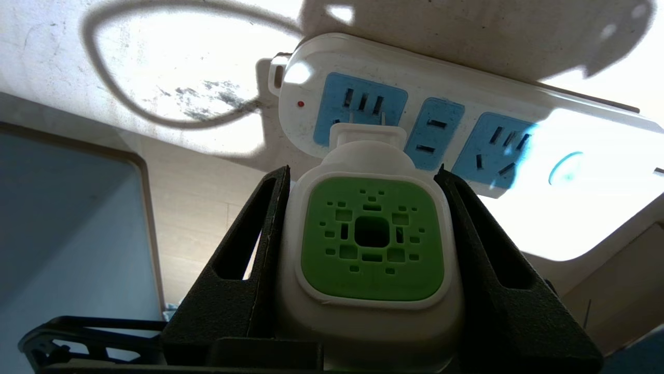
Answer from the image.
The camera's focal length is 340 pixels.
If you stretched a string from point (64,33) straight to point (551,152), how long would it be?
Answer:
roughly 268 millimetres
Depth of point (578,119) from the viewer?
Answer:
Roughly 176 millimetres from the viewpoint.
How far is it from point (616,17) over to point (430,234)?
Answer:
165 millimetres or so.
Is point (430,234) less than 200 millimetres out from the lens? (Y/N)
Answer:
Y.
